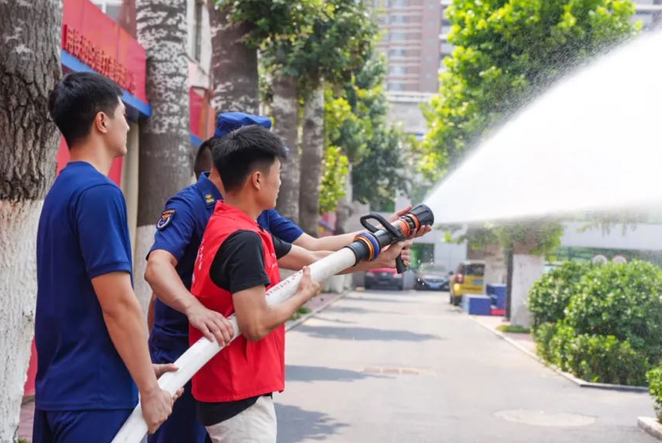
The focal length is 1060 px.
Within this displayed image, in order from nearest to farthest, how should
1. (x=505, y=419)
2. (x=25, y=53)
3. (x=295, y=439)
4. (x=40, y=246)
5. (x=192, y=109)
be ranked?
(x=40, y=246), (x=25, y=53), (x=295, y=439), (x=505, y=419), (x=192, y=109)

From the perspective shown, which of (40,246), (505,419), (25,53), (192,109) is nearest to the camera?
(40,246)

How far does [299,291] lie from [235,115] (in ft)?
4.78

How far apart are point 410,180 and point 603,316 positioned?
42138 mm

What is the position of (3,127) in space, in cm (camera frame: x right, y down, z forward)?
(-201, -58, 659)

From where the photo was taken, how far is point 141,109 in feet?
44.2

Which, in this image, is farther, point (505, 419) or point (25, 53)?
point (505, 419)

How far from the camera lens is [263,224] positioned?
5025mm

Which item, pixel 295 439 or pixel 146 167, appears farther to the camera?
pixel 146 167

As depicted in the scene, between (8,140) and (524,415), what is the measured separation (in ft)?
22.0

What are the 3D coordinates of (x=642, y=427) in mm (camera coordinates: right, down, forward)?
(3105, 2051, 10579)

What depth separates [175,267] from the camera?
443 centimetres

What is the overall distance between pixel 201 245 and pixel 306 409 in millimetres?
7568

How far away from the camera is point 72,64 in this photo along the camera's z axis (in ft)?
37.2

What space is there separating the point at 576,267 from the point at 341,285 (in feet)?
100

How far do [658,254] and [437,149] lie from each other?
37.8 m

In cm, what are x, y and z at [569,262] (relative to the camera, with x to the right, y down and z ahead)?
(455, 78, 2020)

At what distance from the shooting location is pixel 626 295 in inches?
587

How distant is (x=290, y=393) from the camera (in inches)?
487

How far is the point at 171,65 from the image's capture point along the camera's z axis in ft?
37.5

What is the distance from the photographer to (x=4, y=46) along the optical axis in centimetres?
669

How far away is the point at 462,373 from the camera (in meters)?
15.6

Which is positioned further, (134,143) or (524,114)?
(524,114)
